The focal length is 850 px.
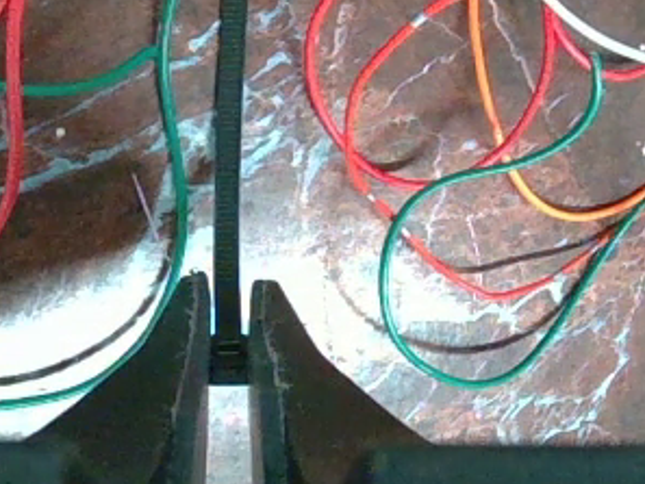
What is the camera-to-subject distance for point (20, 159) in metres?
0.144

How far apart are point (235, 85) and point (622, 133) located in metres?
0.099

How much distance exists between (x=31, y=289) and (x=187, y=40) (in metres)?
0.054

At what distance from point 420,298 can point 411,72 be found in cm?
5.1

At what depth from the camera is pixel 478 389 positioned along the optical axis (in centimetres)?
21.1

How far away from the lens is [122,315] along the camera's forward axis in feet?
0.535

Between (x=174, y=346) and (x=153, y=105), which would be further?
(x=153, y=105)

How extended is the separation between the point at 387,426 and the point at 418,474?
0.174ft

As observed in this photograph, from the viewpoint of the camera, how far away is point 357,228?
18.0cm

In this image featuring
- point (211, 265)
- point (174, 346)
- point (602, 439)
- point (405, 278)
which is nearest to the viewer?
point (174, 346)

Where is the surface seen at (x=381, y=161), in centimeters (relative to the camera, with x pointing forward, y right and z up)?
(17.7, 1.2, 1.7)

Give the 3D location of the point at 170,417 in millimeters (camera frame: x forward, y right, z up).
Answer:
(85, -15, -18)

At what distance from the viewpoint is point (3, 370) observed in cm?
15.6

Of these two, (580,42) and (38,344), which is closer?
(38,344)

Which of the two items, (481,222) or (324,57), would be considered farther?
(481,222)

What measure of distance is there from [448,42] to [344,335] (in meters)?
0.066

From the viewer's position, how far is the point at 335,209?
0.176 m

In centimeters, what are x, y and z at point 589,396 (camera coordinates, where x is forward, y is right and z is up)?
(22.9, 6.8, -3.9)

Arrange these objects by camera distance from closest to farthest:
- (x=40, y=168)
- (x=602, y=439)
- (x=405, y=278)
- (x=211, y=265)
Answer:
1. (x=40, y=168)
2. (x=211, y=265)
3. (x=405, y=278)
4. (x=602, y=439)

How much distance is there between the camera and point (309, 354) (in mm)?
107

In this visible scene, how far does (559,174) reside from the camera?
0.200m

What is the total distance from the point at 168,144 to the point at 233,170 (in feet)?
0.043

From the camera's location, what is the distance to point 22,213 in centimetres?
14.8
